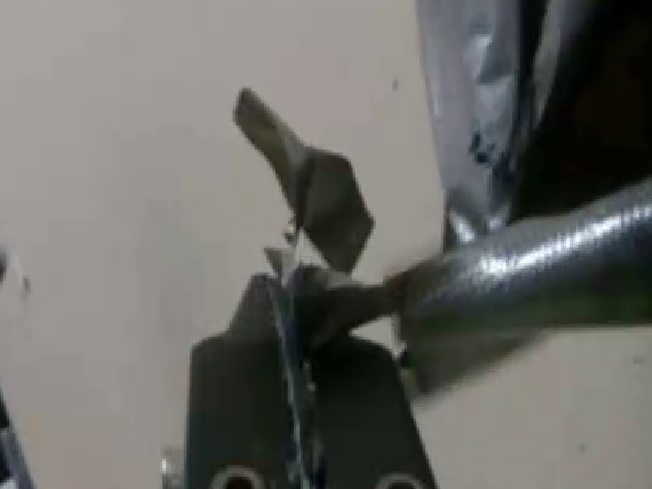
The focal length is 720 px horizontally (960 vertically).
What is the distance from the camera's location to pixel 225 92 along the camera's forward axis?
27.07 inches

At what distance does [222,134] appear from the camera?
71.1 cm

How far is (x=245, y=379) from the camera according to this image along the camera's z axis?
4.79 inches

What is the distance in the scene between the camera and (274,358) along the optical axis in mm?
126
